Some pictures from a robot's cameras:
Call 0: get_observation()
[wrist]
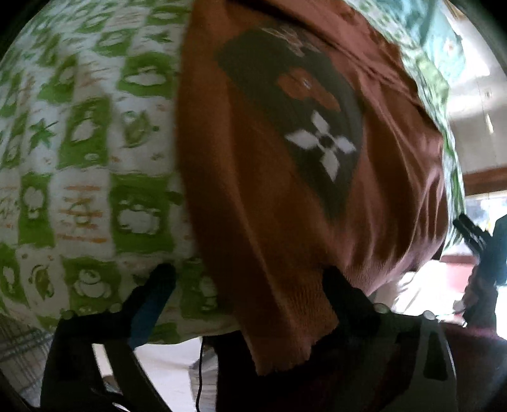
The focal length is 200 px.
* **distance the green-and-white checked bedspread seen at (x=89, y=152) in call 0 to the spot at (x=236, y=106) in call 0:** 104 mm.
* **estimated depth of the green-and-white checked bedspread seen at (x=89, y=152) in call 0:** 87 mm.
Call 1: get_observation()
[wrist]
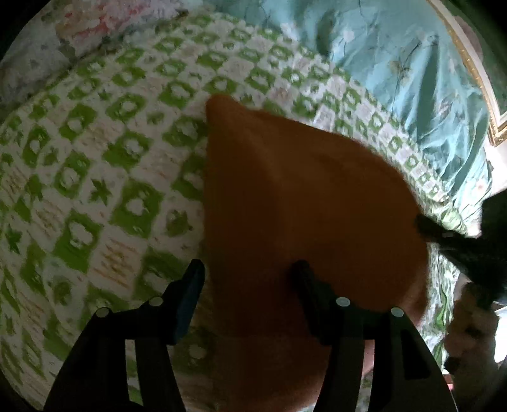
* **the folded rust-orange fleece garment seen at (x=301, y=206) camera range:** 143 mm.
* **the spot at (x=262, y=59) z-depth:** 239 mm.
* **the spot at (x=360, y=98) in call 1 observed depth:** 289 mm.
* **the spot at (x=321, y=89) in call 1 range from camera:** 268 mm.
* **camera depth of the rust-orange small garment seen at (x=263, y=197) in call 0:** 120 mm.
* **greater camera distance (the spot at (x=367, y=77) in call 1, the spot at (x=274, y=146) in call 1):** The spot at (x=367, y=77) in call 1.
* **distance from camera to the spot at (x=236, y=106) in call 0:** 121 mm.
